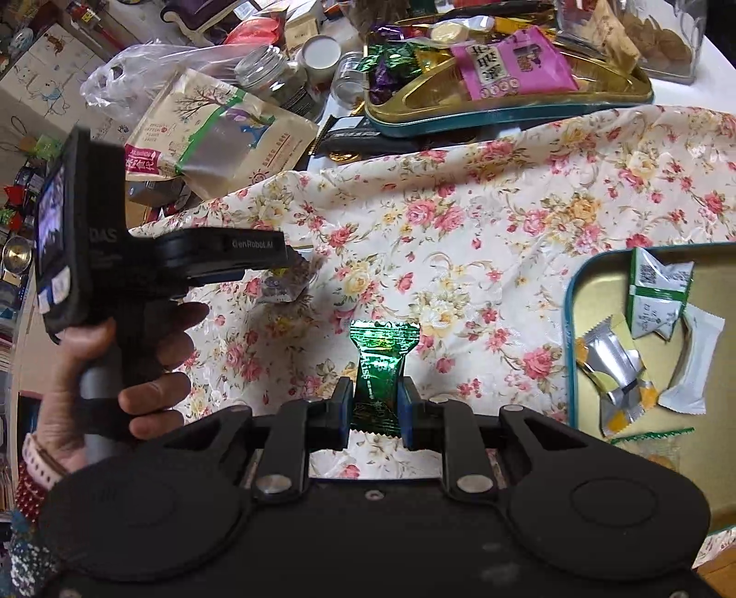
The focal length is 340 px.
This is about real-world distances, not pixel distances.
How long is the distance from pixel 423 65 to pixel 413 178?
119mm

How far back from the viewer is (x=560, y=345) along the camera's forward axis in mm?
221

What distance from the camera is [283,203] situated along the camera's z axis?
0.336 m

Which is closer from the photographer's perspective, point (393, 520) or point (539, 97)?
point (393, 520)

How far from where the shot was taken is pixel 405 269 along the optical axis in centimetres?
29.1

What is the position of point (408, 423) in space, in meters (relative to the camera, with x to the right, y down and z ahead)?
(0.009, 0.035, 0.096)

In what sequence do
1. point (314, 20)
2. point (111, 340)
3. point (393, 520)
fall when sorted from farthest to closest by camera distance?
point (314, 20), point (111, 340), point (393, 520)

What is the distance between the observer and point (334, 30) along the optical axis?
0.445 metres

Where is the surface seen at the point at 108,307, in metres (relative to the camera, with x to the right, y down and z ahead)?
(-0.131, 0.002, 0.130)

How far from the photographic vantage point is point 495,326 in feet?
0.809

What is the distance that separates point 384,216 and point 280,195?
110mm

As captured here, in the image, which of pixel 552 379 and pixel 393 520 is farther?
pixel 552 379

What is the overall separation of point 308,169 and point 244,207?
0.276 ft

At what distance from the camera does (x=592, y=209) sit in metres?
0.238

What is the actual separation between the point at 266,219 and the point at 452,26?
11.21 inches

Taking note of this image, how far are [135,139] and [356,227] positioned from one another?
319 millimetres

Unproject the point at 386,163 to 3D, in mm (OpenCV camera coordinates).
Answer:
(8, -121, 280)

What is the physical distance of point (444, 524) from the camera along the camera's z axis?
4.7 centimetres

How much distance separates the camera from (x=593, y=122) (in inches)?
8.59

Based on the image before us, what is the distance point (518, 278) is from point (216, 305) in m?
0.321

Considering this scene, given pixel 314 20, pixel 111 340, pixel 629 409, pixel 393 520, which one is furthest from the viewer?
pixel 314 20

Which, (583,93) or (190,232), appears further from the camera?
(583,93)

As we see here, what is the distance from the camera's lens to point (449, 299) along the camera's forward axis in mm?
267
